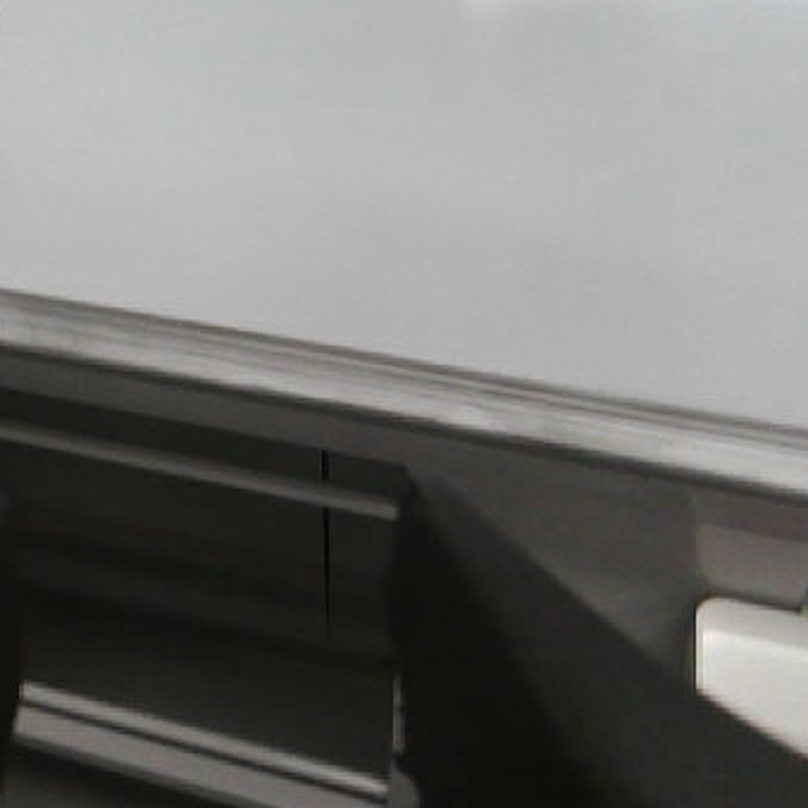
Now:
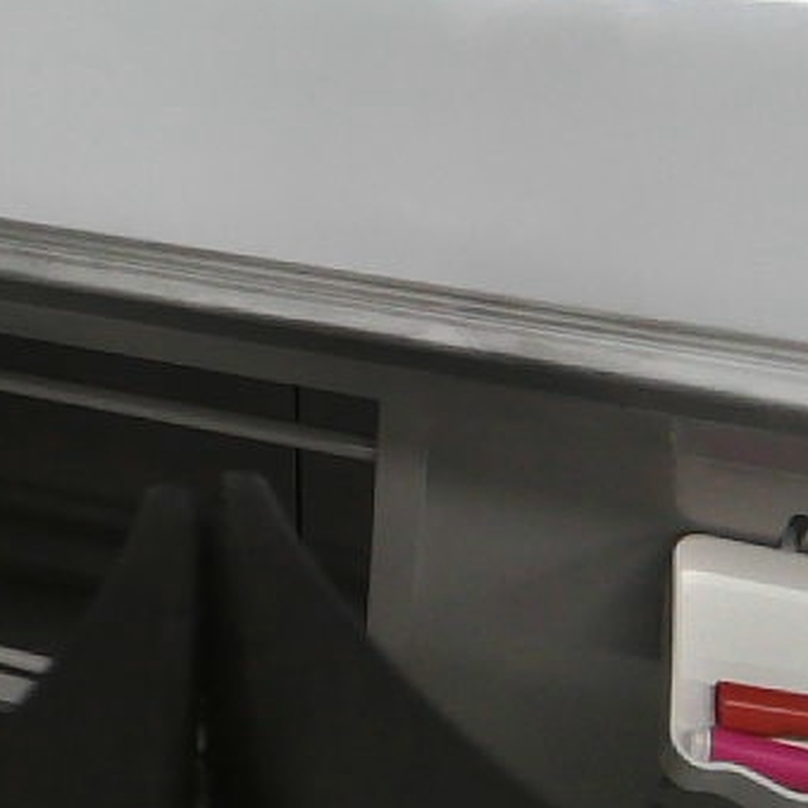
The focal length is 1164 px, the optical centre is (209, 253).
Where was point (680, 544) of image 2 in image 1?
[702, 607]
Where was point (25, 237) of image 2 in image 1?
[66, 313]
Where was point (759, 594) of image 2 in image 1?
[779, 657]
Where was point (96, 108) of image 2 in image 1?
[135, 192]
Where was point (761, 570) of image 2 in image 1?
[782, 634]
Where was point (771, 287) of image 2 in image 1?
[787, 376]
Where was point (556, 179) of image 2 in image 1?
[579, 269]
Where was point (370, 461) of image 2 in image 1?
[395, 520]
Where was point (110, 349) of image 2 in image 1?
[146, 412]
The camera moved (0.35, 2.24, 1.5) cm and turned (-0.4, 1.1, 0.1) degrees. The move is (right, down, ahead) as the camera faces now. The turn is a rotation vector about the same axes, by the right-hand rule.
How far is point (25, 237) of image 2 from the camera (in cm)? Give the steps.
In image 1: (66, 313)
Lens distortion: small
With the camera's turn undone = (66, 313) rotated by (0.4, -1.1, -0.1) degrees = (43, 305)
Parallax in y = 305 - 237 = 68 px
Pixels from centre = 305 - 253 = 52 px
Depth = (focal length * move down - pixels from centre * move ahead) / parallax = (1164 * 2.24 - 52 * 1.5) / 68 = (2607.36 - 78) / 68 = 2529.36 / 68 = 37.2 cm
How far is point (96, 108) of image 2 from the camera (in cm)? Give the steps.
In image 1: (135, 192)
Lens distortion: small
With the camera's turn undone = (135, 192) rotated by (0.4, -1.1, -0.1) degrees = (112, 184)
Parallax in y = 184 - 108 = 76 px
Pixels from centre = 184 - 253 = -69 px
Depth = (focal length * move down - pixels from centre * move ahead) / parallax = (1164 * 2.24 - (-69) * 1.5) / 76 = (2607.36 - (-103.5)) / 76 = 2710.86 / 76 = 35.7 cm
